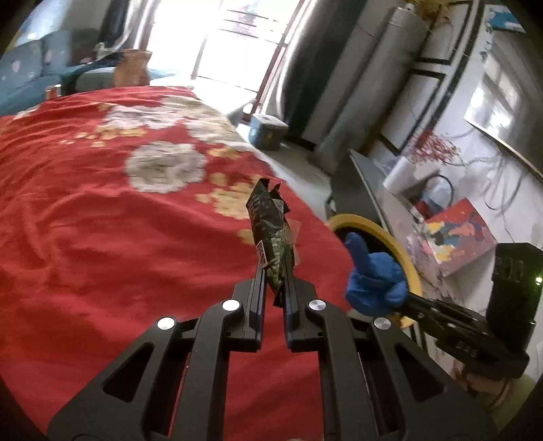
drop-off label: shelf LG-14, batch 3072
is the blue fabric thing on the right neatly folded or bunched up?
bunched up
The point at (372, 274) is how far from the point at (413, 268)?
roughly 35.4 cm
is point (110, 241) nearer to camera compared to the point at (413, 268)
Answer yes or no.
yes
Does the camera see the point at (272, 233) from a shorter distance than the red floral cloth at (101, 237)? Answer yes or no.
yes
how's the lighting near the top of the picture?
it's very bright up there, with the window area looking washed out.
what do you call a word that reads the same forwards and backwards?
a palindrome
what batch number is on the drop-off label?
the batch number is 3072.
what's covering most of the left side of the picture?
it's a red cloth with a floral pattern spread over a surface.
